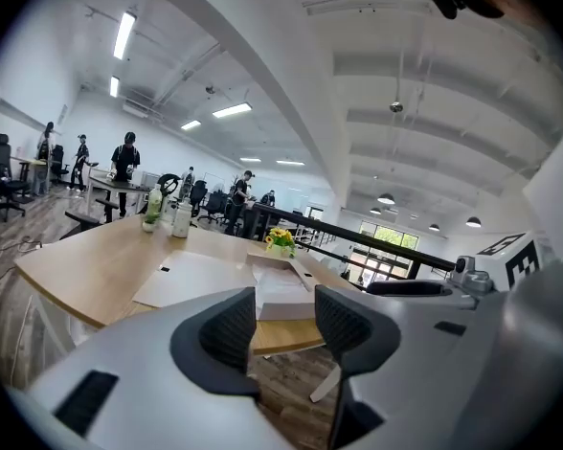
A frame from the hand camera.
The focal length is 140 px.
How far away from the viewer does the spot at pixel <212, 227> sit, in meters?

~3.784 meters.

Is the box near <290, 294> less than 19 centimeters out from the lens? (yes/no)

No.

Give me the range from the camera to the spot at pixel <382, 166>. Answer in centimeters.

~413.9 centimeters.

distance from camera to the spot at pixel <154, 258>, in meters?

~0.387 meters.

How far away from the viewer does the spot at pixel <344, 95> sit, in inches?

~88.9 inches.

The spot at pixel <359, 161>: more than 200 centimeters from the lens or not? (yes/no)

Yes.

